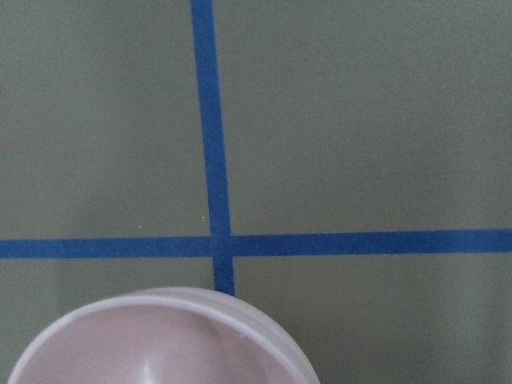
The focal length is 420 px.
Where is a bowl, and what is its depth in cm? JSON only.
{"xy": [157, 377], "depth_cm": 19.5}
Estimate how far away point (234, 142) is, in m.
0.190
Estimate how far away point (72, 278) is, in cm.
21.1
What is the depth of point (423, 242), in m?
0.183
